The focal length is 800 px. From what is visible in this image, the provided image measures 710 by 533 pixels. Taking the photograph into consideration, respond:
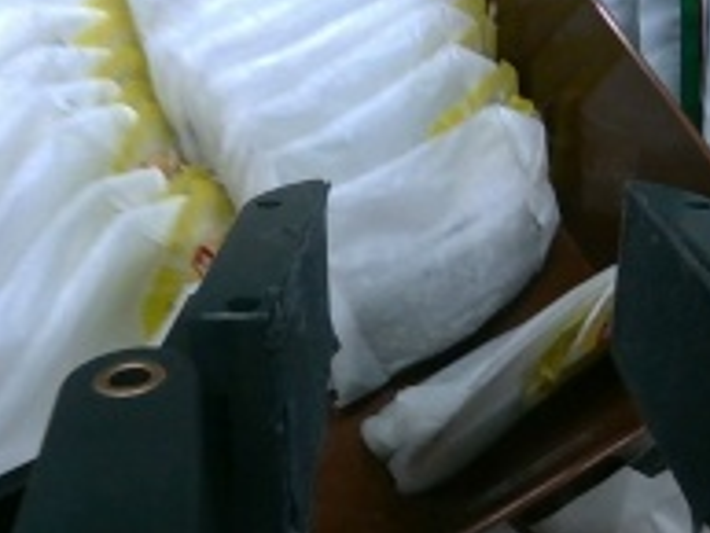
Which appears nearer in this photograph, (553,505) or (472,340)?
(553,505)

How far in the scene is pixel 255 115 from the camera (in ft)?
0.42

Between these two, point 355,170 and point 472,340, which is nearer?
point 355,170

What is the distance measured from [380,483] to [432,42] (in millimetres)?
77

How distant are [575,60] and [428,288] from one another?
0.05 metres

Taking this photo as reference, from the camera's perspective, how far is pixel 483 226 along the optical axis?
0.470 ft

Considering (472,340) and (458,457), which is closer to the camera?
(458,457)

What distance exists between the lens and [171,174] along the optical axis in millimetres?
136

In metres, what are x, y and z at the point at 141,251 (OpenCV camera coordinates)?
(-0.032, -0.002, 0.125)

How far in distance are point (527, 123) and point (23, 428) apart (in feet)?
0.31

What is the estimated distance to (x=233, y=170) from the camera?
0.13 metres

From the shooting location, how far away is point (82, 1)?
140 millimetres

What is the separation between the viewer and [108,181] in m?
0.13

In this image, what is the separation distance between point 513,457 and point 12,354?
0.08 metres

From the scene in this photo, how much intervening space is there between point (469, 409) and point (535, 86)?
0.221 feet

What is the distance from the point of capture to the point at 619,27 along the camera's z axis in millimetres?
128

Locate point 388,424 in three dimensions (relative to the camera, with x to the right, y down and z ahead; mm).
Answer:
(5, 24, 120)

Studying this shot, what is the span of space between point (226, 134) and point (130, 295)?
29 mm

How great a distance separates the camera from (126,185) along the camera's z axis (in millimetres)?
129

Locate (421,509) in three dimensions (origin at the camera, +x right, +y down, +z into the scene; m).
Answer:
(0.011, 0.039, 0.128)

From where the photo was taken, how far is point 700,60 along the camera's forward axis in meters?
0.13
